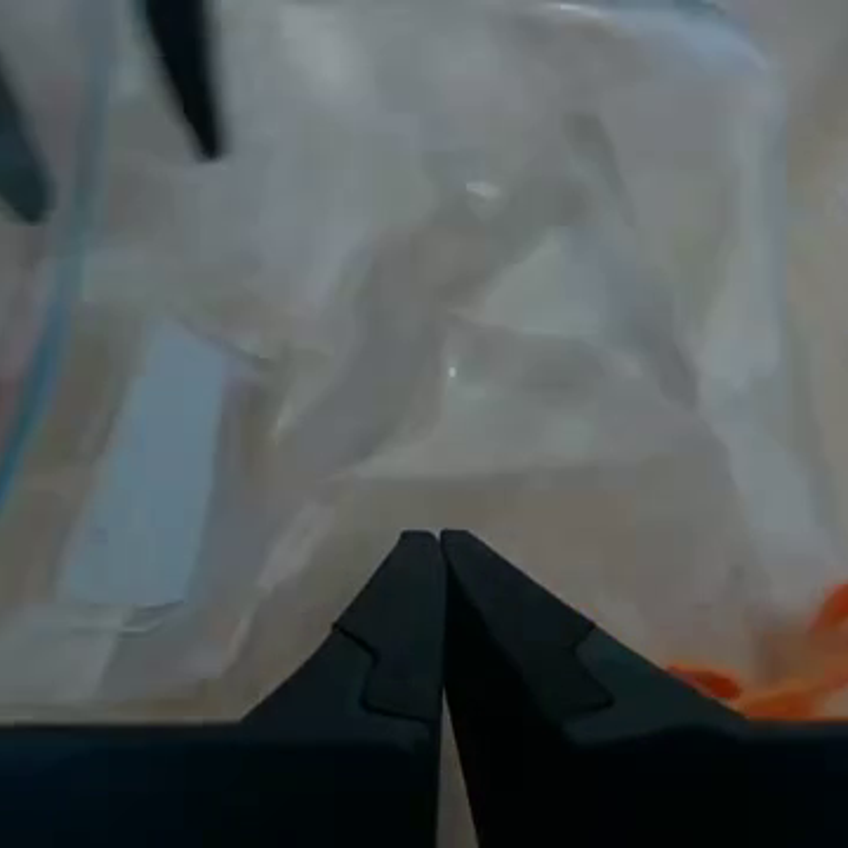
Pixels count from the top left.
(1) Where does the blue zip strip sit, left or right, with respect to the gripper? Answer in a sentence.
Solution: Relative to the gripper, the blue zip strip is on the left.
(2) What is the depth value of the blue zip strip in inches? No need to be exact. Answer in a sentence.
Solution: From where the picture was taken, the blue zip strip is about 5 in away.
(3) To point my fingers straight at the blue zip strip, up or down in my image? Answer in a sentence.
Solution: In the gripper's camera frame, the direction toward the blue zip strip is up.
